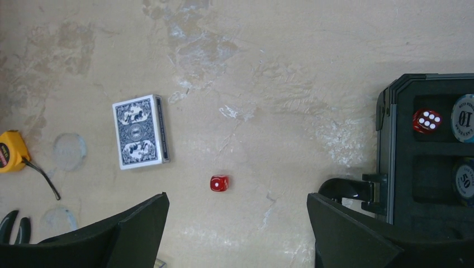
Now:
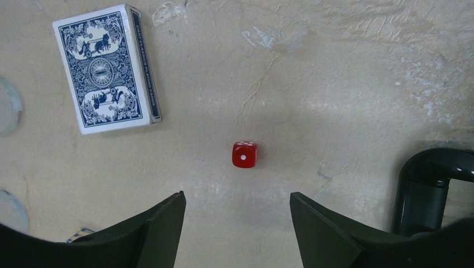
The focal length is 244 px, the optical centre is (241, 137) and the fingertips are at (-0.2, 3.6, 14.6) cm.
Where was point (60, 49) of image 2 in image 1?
[114, 118]
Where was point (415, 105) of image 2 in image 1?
[323, 152]
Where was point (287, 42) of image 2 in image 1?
[245, 114]
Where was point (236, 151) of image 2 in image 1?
[213, 181]
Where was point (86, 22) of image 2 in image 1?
[131, 104]
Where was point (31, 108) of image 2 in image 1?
[91, 153]
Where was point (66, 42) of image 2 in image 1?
[118, 115]
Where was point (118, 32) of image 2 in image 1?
[147, 109]
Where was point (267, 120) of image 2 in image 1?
[234, 162]
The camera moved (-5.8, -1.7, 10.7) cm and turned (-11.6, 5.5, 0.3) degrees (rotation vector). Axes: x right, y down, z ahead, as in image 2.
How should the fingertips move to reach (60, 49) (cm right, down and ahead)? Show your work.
In image 1: (114, 118)
Lens distortion: small
Without the rotation = (114, 118) rotated by (11.6, -5.5, -0.3) degrees = (77, 65)
Disparity in x = 77 - 60 = 17 px
Pixels from centre = 77 - 241 = -164 px
Depth = (focal length · move right - pixels from centre · move ahead) / disparity = (244 · (-5.8) - (-164) · 10.7) / 17 = (-1415.2 - (-1754.8)) / 17 = 339.6 / 17 = 20.0 cm
Right of the camera ≈ -15.2 cm
Down from the camera ≈ -7.3 cm
From the fingertips = (right, down, depth) - fingertips = (-15.2, -7.3, 20.0) - (-0.2, 3.6, 14.6) = (-15.0, -10.9, 5.4) cm
Between the fingers? no
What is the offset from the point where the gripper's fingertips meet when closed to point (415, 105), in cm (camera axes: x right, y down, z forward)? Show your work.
In image 1: (323, 152)
Lens distortion: small
Without the rotation = (323, 152) rotated by (11.6, -5.5, -0.3) degrees = (298, 102)
Disparity in x = 298 - 415 = -117 px
Pixels from centre = 298 - 241 = 57 px
Depth = (focal length · move right - pixels from centre · move ahead) / disparity = (244 · (-5.8) - 57 · 10.7) / (-117) = (-1415.2 - 609.9) / (-117) = -2025.1 / (-117) = 17.3 cm
Right of the camera ≈ 12.5 cm
Down from the camera ≈ -2.3 cm
From the fingertips = (right, down, depth) - fingertips = (12.5, -2.3, 17.3) - (-0.2, 3.6, 14.6) = (12.7, -5.9, 2.7) cm
Between the fingers? no
